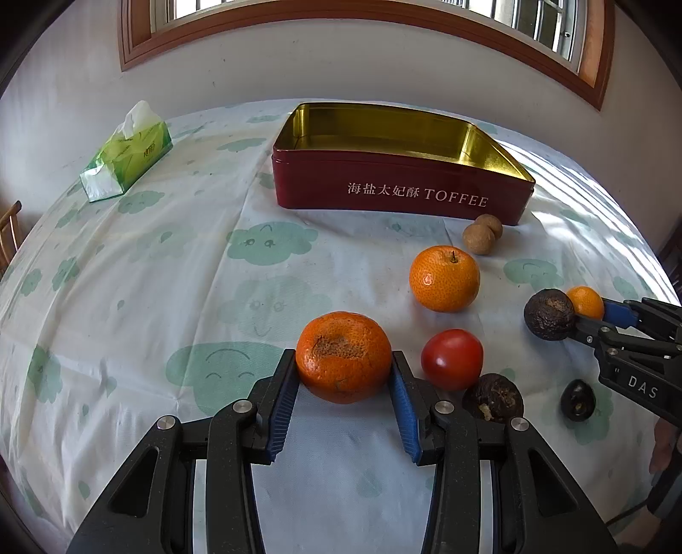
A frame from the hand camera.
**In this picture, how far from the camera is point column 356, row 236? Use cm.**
The estimated depth of point column 356, row 236 from the camera is 18.6 centimeters.

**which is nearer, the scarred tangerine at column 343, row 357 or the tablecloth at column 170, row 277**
For the scarred tangerine at column 343, row 357 versus the tablecloth at column 170, row 277, closer to the camera is the scarred tangerine.

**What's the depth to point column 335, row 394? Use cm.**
Relative to the camera, point column 335, row 394 sits at a depth of 9.9 centimeters.

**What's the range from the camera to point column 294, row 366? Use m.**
In this image, the depth of point column 294, row 366 is roughly 0.106 meters.

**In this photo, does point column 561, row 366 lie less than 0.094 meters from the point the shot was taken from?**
nope

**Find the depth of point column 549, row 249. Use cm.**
The z-distance from the camera to point column 549, row 249 is 19.9 centimeters.

